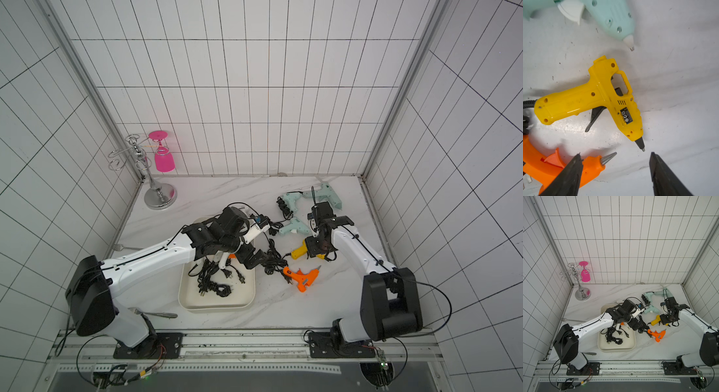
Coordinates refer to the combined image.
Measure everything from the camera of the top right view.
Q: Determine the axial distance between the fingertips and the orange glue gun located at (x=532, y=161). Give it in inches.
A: 1.1 inches or so.
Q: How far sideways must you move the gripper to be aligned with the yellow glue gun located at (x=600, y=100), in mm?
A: Close to 21 millimetres to the left.
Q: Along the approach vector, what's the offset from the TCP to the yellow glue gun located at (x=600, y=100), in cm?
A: Still 5.1 centimetres.
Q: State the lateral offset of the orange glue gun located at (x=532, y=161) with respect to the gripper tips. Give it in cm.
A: Estimate: 10.9 centimetres to the left.
